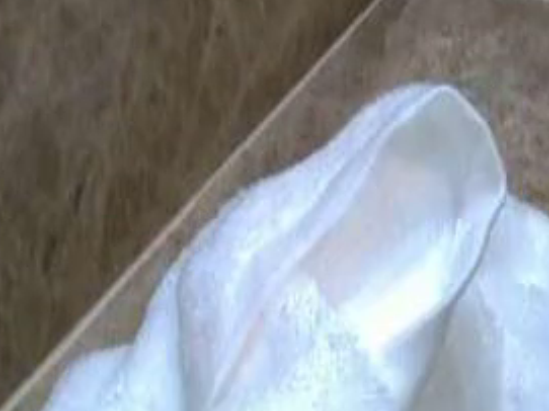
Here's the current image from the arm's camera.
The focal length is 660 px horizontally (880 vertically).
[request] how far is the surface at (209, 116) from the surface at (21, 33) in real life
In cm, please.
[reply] 11.7 centimeters
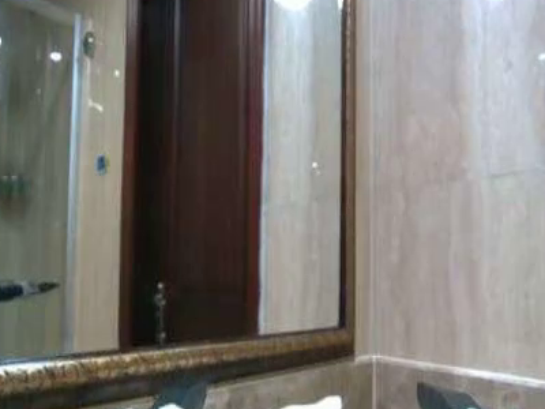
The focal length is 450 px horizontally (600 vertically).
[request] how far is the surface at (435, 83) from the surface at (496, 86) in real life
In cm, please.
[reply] 12.3 centimeters
